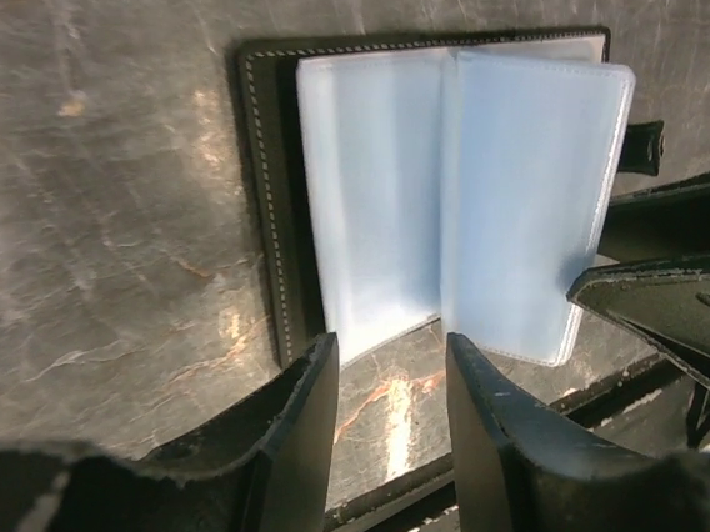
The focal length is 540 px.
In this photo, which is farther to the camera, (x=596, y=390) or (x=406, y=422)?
(x=596, y=390)

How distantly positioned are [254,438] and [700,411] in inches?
16.28

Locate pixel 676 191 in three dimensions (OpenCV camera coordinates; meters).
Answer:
(0.105, -0.024, 0.168)

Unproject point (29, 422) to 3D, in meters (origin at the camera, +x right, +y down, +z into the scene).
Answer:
(-0.086, 0.042, 0.149)

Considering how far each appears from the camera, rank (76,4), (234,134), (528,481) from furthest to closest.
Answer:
1. (234,134)
2. (76,4)
3. (528,481)

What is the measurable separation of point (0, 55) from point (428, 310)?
0.144 meters

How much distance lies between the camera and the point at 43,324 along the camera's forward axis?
0.144 m

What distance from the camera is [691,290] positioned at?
5.80 inches

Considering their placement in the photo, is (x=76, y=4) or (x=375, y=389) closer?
(x=76, y=4)

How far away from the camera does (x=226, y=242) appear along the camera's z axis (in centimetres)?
16.2

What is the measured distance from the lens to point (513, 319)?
0.184 metres

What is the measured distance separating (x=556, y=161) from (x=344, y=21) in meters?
0.075

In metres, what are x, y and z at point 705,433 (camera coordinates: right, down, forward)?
(0.268, 0.129, 0.388)

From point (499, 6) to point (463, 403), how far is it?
14.3 cm

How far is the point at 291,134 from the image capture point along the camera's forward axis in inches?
6.32

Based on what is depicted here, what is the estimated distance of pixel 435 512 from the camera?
0.260 meters

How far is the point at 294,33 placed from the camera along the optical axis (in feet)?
0.502

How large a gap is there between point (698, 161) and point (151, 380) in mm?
293

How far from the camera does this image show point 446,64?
0.171m

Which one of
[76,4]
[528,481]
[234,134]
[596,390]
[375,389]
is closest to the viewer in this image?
[528,481]

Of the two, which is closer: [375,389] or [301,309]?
[301,309]

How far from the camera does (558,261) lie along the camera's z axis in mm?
170

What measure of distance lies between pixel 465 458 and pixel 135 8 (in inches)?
4.96
